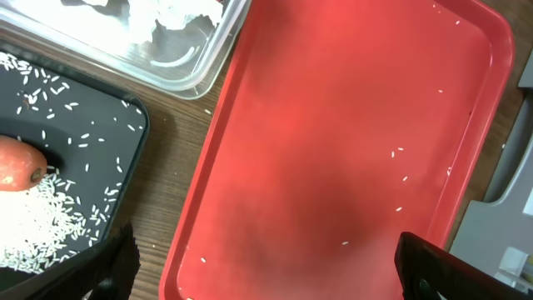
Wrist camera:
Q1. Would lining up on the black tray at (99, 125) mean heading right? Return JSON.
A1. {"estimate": false}

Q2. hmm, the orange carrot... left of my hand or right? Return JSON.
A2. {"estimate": "left"}

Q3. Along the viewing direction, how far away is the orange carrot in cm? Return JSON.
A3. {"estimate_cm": 19.6}

